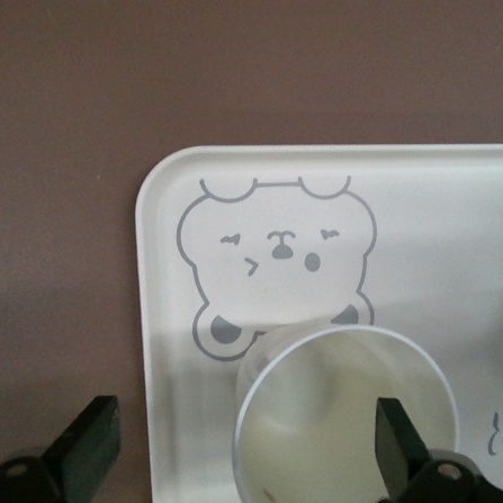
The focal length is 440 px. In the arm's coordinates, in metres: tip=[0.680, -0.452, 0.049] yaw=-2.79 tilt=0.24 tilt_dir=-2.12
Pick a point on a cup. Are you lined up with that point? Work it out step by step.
Cup: pixel (312, 380)
Going straight down, the gripper lands at: (235, 393)
Offset right in the picture ≈ 0.039 m
Offset up in the picture ≈ 0.003 m
Picture right, in the arm's axes = (cos(yaw), sin(yaw)) = (cos(-2.79), sin(-2.79)) = (-0.939, -0.344)
Picture up, in the arm's axes = (-sin(yaw), cos(yaw)) = (0.344, -0.939)
Move = offset right × picture right + offset up × picture up = 0.039 × (-0.939, -0.344) + 0.003 × (0.344, -0.939) = (-0.036, -0.016) m
Target = tip + move = (0.680, -0.452) + (-0.036, -0.016) = (0.644, -0.468) m
Distance to move = √((-0.036)² + (-0.016)²) = 0.039 m
Lined up (within 0.02 m)? 0.039 ≥ 0.02, so no
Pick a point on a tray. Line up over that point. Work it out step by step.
Tray: pixel (447, 245)
Going straight down, the gripper lands at: (235, 393)
Offset right in the picture ≈ 0.118 m
Offset up in the picture ≈ 0.071 m
Picture right, in the arm's axes = (cos(yaw), sin(yaw)) = (cos(-2.79), sin(-2.79)) = (-0.939, -0.344)
Picture up, in the arm's axes = (-sin(yaw), cos(yaw)) = (0.344, -0.939)
Move = offset right × picture right + offset up × picture up = 0.118 × (-0.939, -0.344) + 0.071 × (0.344, -0.939) = (-0.086, -0.107) m
Target = tip + move = (0.680, -0.452) + (-0.086, -0.107) = (0.594, -0.559) m
Distance to move = √((-0.086)² + (-0.107)²) = 0.137 m
Lined up to begin with (within 0.02 m)? 0.137 ≥ 0.02, so no
